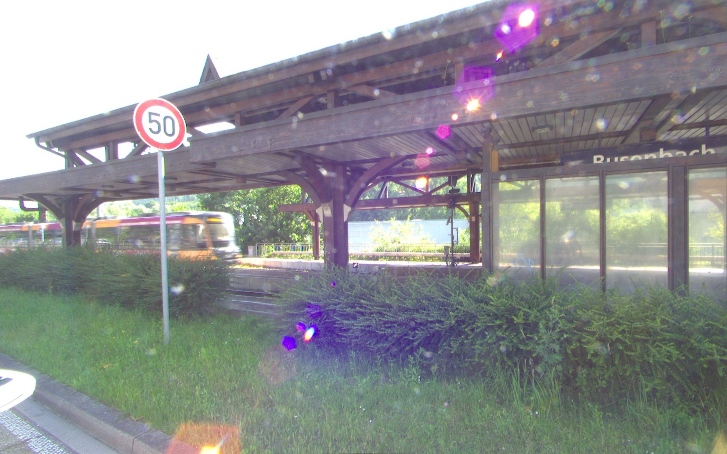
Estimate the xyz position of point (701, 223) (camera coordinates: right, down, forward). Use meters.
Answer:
(3.30, -0.10, 3.64)

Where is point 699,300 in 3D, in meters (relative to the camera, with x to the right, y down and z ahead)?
(3.04, 0.58, 3.38)

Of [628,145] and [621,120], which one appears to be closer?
[621,120]

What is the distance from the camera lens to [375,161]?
710 cm

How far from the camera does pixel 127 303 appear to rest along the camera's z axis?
695 cm

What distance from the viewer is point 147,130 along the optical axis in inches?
169

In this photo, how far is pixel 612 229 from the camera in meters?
4.00

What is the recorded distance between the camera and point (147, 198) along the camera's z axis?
485 inches

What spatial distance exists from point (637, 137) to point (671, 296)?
3.00 m

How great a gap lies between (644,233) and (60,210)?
14664 millimetres

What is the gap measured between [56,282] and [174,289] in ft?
15.0

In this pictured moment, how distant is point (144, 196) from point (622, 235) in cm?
1313

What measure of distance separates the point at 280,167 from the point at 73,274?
4944 mm

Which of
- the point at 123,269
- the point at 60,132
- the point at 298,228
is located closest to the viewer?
the point at 123,269

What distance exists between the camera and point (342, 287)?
4462 mm

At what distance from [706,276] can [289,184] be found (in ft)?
26.3

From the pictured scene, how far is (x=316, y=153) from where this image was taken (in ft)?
20.2

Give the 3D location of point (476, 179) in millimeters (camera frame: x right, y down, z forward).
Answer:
(5825, -2709, 19286)

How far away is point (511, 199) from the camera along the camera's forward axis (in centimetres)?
450

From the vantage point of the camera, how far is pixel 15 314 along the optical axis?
600 cm

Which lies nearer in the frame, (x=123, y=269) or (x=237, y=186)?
(x=123, y=269)

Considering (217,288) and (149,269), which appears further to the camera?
(149,269)

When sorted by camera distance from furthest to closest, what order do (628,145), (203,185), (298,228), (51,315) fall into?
(298,228) → (203,185) → (51,315) → (628,145)
